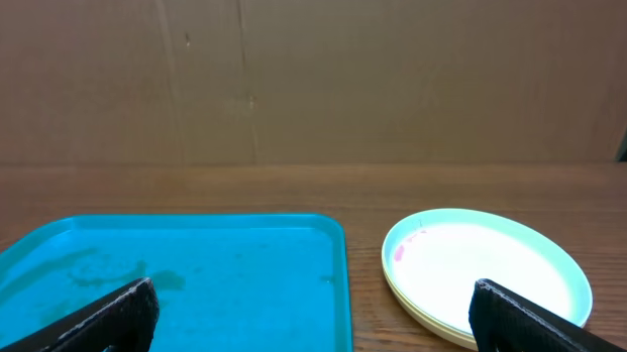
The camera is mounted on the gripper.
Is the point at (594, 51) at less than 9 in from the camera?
no
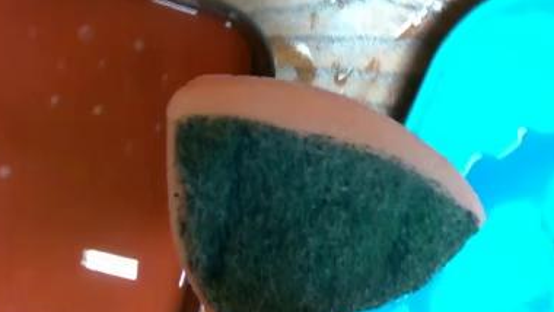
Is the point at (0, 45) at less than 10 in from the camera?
yes
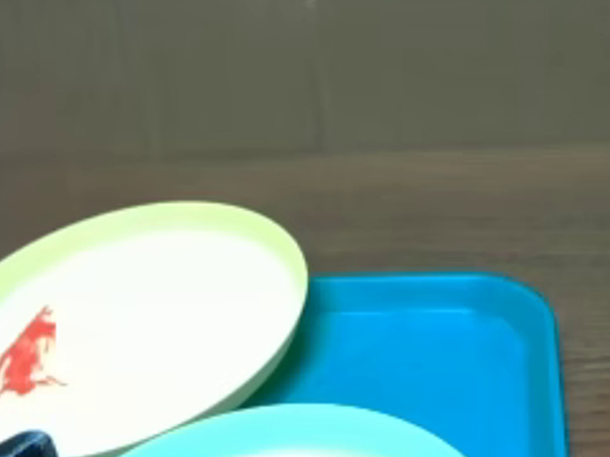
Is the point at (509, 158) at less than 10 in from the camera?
no
